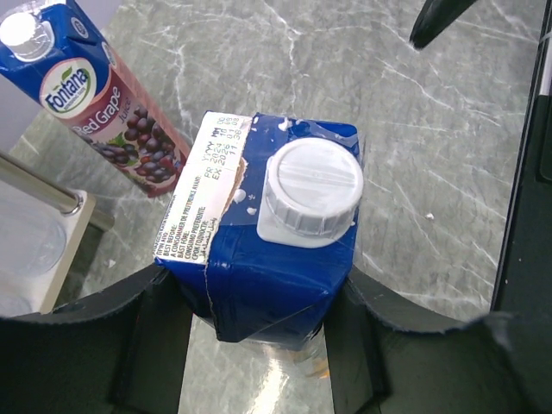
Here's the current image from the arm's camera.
1. What distance is the yellow juice carton at 260,250 from the camera at?
Its depth is about 9.7 cm.
2. The point at 421,283 or the purple grape carton at 95,104, which one's closer?
The purple grape carton at 95,104 is nearer.
3. For the log: distance between the yellow juice carton at 260,250 and the purple grape carton at 95,104?
About 27.1 cm.
4. Compute the depth of the point at 505,192 in camera coordinates.
36.2 cm from the camera.
5. From the camera's point of view, is the point at 366,279 more than 20 cm away? Write 1 for yes and 0 for no.
0
6. Depth order question: does the point at 66,45 come after the point at 375,135 going away from the camera? Write 1 for yes and 0 for no.
0
7. Given the point at 181,290 and the point at 60,96, return the one closer to the camera.
Going with the point at 181,290.
8. Measure how far the point at 66,45 and the point at 375,135 are from each other.
About 33.2 cm.
